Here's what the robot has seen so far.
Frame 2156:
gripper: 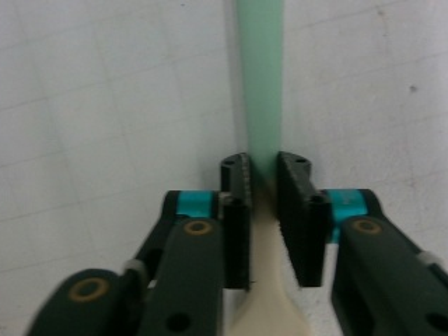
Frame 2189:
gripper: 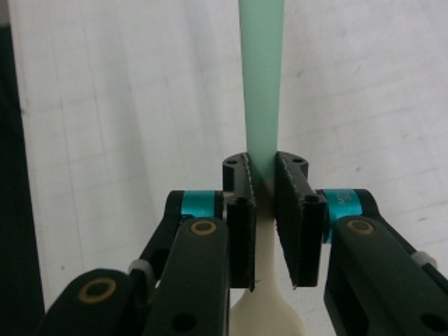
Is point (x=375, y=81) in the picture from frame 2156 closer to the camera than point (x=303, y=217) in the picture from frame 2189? No
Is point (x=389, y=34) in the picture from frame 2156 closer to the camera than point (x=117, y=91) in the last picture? Yes
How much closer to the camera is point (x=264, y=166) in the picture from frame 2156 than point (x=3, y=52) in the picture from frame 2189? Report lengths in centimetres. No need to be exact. 26 centimeters
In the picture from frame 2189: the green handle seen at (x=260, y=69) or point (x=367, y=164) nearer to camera The green handle seen at (x=260, y=69)
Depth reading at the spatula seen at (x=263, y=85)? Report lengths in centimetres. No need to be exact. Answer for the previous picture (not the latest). Around 10 centimeters
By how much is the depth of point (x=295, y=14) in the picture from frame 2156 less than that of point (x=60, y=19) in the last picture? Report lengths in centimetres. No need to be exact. 12 centimeters
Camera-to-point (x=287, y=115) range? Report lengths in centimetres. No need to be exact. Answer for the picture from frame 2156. Around 10 centimeters
